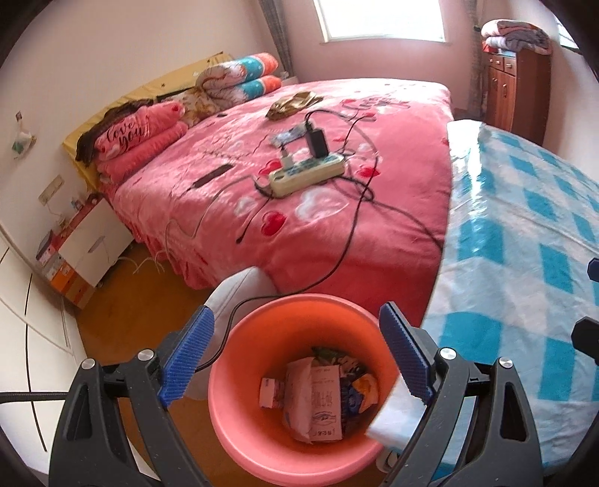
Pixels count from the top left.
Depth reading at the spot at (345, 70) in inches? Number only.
83.7
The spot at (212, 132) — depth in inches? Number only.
44.4
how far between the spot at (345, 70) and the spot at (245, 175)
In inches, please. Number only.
99.8
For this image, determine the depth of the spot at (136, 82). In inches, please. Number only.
48.9
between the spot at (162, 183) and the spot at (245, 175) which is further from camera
spot at (162, 183)
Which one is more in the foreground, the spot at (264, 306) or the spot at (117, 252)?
spot at (264, 306)
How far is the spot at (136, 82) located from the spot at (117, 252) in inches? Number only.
57.9
